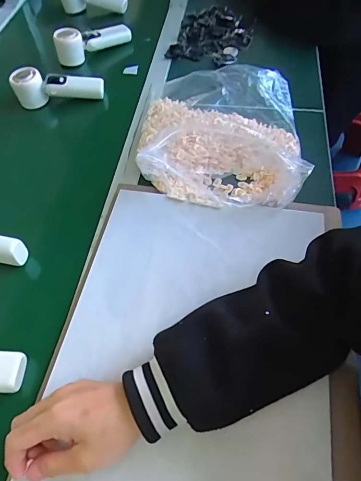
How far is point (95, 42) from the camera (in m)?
0.759
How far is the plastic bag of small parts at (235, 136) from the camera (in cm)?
57.9
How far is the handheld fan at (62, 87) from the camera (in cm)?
69.7
